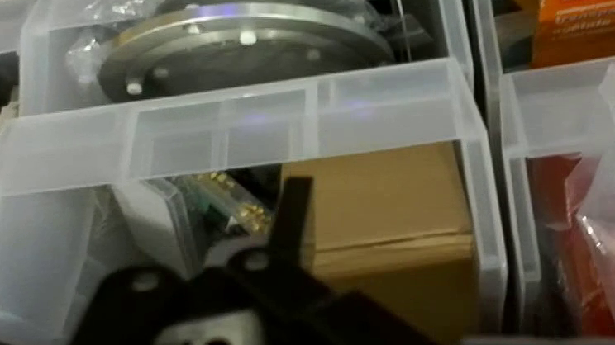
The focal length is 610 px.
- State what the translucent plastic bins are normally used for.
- They are normally used for storing and sorting items.
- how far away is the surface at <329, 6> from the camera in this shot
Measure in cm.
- about 35.8 centimetres
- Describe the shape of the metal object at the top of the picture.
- It is a flat, round disc.
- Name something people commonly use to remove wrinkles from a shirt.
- A clothes iron
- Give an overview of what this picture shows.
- Several translucent plastic bins sit close together, holding assorted items such as a metal piece, a brown box and some things in clear plastic. A dark, blurry gripper reaches in from the bottom of the view.
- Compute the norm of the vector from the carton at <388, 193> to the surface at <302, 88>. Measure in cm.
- about 7.4 centimetres
